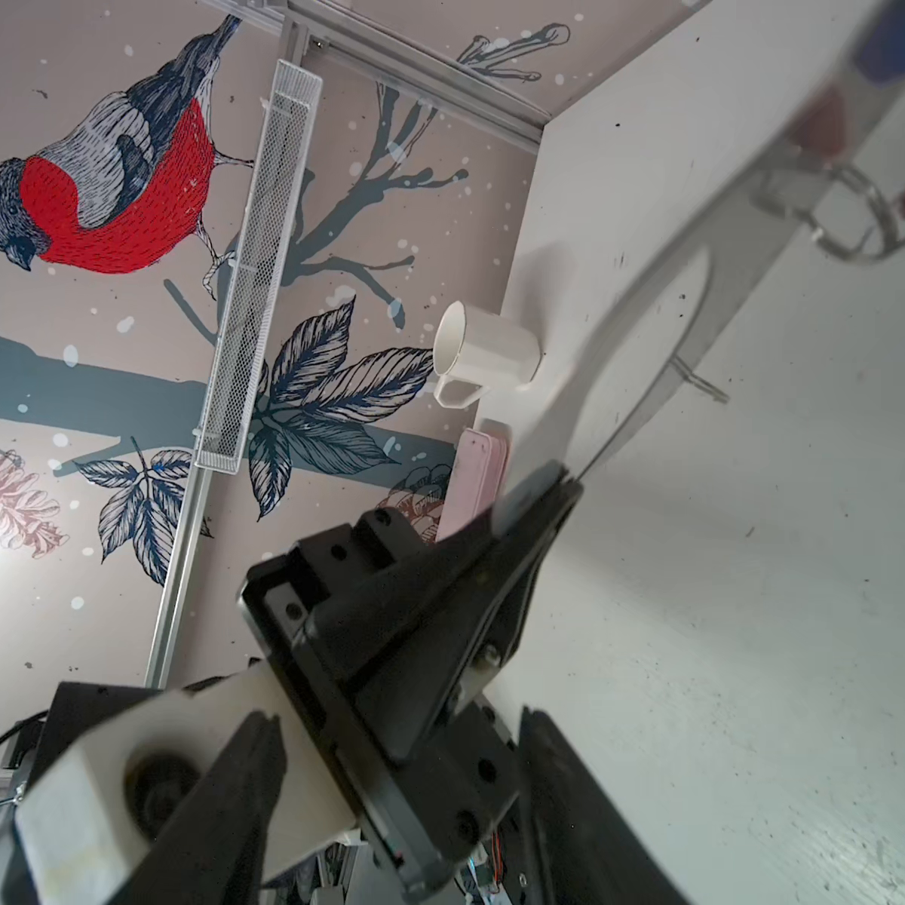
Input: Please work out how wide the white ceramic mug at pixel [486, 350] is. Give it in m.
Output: roughly 0.119 m
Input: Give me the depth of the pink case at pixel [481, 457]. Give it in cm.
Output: roughly 64.5 cm
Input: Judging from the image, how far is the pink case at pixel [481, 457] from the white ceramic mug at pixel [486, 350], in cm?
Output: roughly 13.4 cm
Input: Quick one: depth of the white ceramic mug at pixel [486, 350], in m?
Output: roughly 0.576 m
